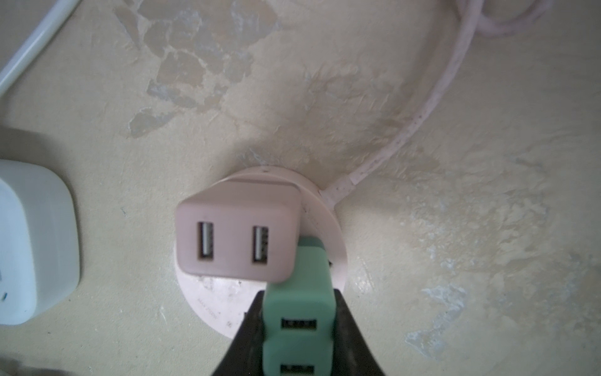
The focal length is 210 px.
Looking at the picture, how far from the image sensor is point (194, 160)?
0.463ft

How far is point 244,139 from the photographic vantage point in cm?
13.7

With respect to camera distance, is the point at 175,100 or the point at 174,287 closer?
the point at 175,100

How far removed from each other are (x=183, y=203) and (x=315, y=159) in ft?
0.284

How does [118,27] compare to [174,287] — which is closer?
[118,27]

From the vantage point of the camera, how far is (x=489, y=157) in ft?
0.431

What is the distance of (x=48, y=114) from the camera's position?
0.141 meters

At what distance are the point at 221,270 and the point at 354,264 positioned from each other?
0.105 m

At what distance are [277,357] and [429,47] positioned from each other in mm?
159

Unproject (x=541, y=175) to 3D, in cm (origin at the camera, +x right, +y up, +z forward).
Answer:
(15.3, 0.6, 13.2)

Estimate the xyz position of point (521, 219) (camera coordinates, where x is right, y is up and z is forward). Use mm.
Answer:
(146, -21, 137)

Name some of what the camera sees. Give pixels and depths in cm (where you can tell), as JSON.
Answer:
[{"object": "pink adapter", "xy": [234, 234], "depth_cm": 6.8}, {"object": "pink round socket", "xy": [211, 302], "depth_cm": 12.7}, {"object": "green plug", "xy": [297, 270]}]

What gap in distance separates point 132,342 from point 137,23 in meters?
0.218

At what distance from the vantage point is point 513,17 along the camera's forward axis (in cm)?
11.7

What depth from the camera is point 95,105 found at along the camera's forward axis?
5.44 inches

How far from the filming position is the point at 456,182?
13.5cm

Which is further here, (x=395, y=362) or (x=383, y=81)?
(x=395, y=362)

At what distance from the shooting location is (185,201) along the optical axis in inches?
2.72
